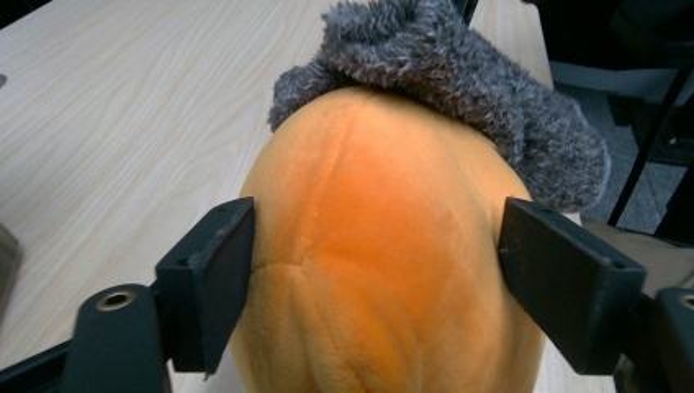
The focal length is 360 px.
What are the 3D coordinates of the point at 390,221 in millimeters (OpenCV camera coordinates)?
(10, 6, 80)

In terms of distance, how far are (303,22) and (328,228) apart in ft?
1.189

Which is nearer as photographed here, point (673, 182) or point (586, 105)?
point (673, 182)

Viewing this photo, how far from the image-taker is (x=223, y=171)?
24.8cm

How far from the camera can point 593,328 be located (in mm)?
65

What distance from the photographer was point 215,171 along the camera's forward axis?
24.8 centimetres

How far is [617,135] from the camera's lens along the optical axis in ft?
3.796

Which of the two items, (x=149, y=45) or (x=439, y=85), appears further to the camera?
(x=149, y=45)

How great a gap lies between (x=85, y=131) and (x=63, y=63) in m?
0.136

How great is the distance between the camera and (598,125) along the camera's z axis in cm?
119.2

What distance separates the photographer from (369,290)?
0.077m

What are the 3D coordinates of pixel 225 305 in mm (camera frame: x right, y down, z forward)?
(-25, 23, 74)

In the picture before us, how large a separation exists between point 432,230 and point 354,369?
34 mm

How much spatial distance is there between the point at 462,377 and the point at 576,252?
3.6 centimetres

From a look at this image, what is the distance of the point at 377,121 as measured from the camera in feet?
0.304

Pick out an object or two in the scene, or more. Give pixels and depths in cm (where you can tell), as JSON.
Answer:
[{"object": "sock", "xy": [459, 66]}, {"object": "plush toy", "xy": [369, 189], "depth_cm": 8.3}]

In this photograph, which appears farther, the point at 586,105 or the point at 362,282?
the point at 586,105

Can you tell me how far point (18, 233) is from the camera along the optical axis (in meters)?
0.223
